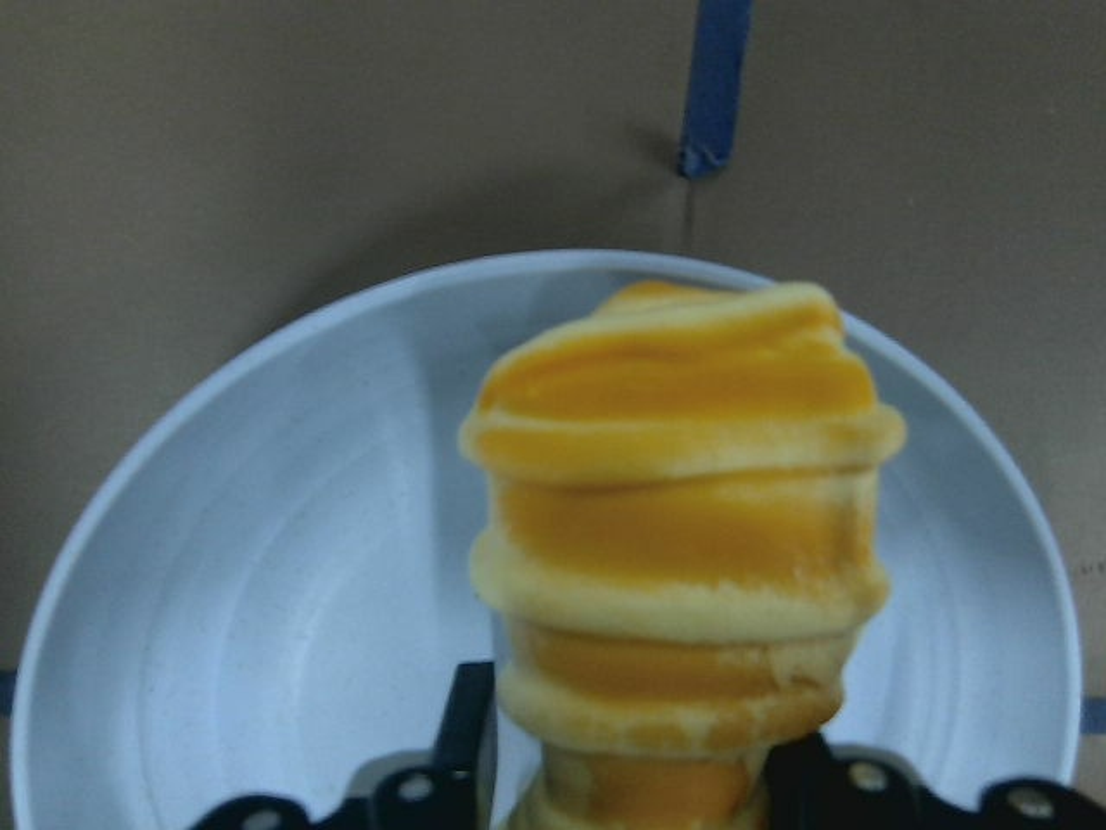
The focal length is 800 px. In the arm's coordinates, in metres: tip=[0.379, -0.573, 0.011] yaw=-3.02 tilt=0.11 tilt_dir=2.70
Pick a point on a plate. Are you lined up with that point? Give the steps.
Plate: pixel (260, 612)
Where the gripper would land: (606, 674)
Gap right in the picture ≈ -0.070 m
Gap up in the picture ≈ 0.021 m
Picture right, in the arm's axes = (cos(yaw), sin(yaw)) = (cos(-3.02), sin(-3.02)) = (-0.993, -0.121)
Picture up, in the arm's axes = (-sin(yaw), cos(yaw)) = (0.121, -0.993)
Move = gap right × picture right + gap up × picture up = -0.070 × (-0.993, -0.121) + 0.021 × (0.121, -0.993) = (0.072, -0.012) m
Target = tip + move = (0.379, -0.573) + (0.072, -0.012) = (0.451, -0.585) m
Length of the move = √(0.072² + (-0.012)²) = 0.073 m
Lined up (within 0.02 m)? 0.073 ≥ 0.02, so no
